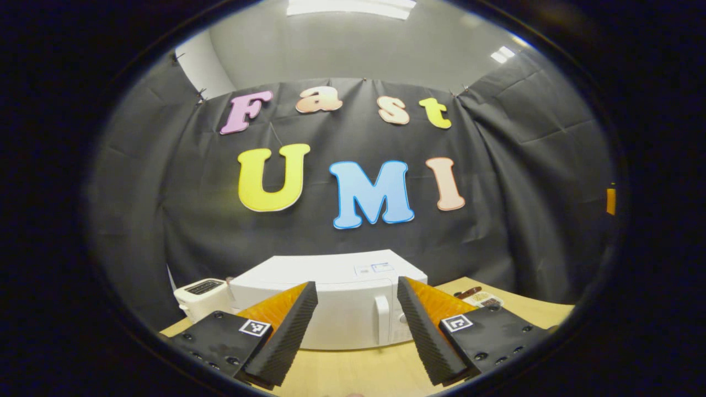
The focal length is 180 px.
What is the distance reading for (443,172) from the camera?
0.83m

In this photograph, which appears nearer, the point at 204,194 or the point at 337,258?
the point at 337,258

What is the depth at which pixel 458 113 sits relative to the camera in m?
0.98

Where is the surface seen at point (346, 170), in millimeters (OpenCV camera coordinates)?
(-33, -159, 754)

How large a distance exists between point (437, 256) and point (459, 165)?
0.59 m

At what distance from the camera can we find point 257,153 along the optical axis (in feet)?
2.33

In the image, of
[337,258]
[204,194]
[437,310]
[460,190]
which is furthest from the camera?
[460,190]

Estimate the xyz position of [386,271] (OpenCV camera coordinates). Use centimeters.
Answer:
(7.5, 17.7, 37.0)

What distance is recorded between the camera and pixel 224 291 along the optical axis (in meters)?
0.38

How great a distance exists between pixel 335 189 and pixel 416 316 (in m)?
0.67

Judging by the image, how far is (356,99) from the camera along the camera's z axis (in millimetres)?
865

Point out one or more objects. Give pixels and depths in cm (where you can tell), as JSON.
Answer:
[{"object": "black cloth wall", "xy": [524, 182]}, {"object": "white toaster-like appliance", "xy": [203, 295]}, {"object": "white microwave oven", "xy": [336, 298], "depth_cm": 28.8}, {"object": "pale wood counter", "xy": [358, 369]}, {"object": "vertical white handle", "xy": [381, 320], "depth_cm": 26.7}]

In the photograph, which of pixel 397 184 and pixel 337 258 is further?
pixel 397 184

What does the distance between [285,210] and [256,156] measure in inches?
13.21

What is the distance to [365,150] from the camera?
79.8cm

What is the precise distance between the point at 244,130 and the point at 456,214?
47.62 inches

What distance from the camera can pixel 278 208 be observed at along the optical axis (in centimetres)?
66.9

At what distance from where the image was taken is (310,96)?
0.84 meters
